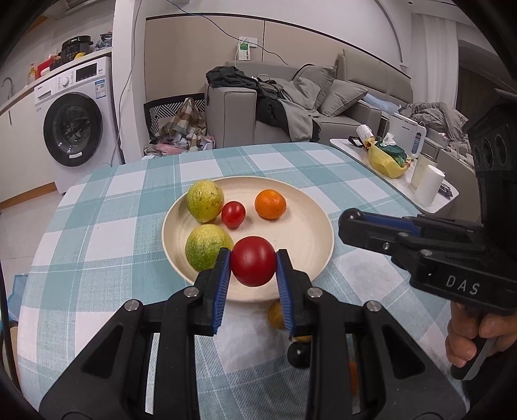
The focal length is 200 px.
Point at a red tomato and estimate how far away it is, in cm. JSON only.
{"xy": [253, 265], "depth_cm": 10.9}
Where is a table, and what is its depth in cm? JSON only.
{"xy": [107, 233], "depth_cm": 25.7}
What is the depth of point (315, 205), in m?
0.29
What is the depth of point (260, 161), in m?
0.47
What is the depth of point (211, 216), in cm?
27.1
